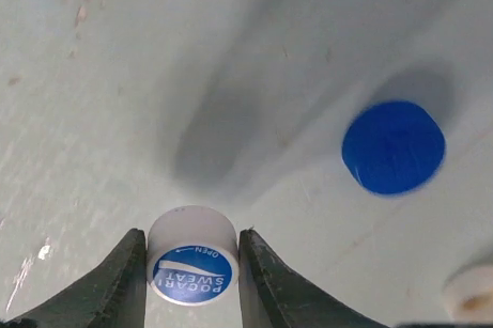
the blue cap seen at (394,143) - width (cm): 2.9
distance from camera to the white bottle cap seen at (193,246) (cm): 13.1
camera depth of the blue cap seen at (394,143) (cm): 14.5
